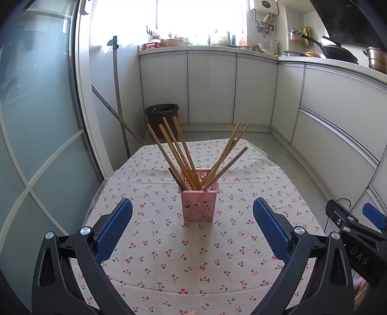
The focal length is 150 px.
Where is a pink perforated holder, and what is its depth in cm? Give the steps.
Pixel: (199, 205)
Opposite edges: (182, 206), (216, 200)
Apparent span = sqrt((216 - 182)^2 + (206 - 200)^2) = 35 px
True span: about 7.0 cm
Distance from the camera = focal length * true span / apparent span = 150 * 7.0 / 35 = 30.0 cm
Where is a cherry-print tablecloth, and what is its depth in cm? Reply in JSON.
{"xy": [169, 262], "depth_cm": 23.9}
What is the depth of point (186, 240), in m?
0.283
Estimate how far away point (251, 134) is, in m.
1.343
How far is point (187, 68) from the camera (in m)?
1.051
